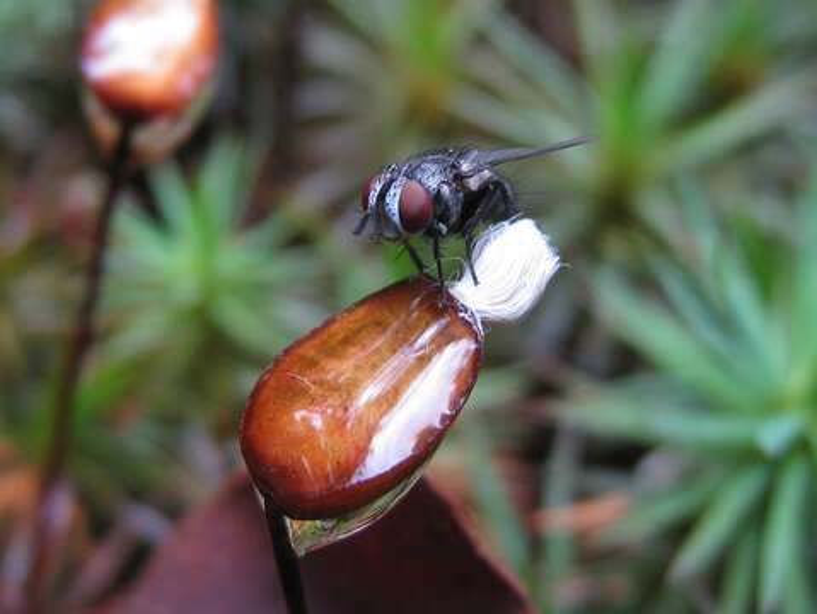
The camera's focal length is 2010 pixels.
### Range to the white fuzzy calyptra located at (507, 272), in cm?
4.1

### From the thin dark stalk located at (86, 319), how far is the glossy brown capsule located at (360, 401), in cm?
1.8

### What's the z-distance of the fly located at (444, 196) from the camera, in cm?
4.2

